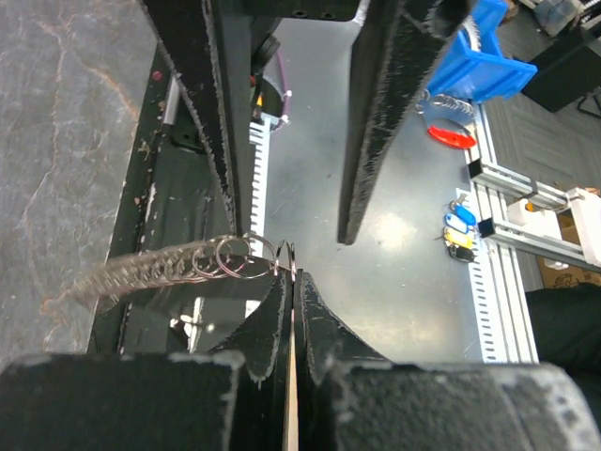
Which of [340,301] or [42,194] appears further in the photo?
[340,301]

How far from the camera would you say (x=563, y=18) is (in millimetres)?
3290

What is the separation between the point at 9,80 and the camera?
1.277ft

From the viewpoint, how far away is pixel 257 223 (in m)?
0.465

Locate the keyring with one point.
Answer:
(246, 256)

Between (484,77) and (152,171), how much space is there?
0.597 meters

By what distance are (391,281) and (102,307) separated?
342mm

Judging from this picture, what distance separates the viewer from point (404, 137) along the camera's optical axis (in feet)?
2.148

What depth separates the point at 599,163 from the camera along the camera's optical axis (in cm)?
299.5

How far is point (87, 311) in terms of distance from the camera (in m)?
0.351

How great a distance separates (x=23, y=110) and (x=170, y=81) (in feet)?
0.524

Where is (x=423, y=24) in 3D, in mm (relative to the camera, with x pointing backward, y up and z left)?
(-88, 44, -27)

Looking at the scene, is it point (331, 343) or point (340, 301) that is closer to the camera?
point (331, 343)

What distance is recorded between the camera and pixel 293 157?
527 mm

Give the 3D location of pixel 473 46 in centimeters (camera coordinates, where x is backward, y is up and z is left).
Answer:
(-75.0, 33.2, -32.1)

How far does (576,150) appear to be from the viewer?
288.7 cm

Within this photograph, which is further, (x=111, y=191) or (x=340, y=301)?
(x=340, y=301)

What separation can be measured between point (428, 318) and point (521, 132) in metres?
2.508
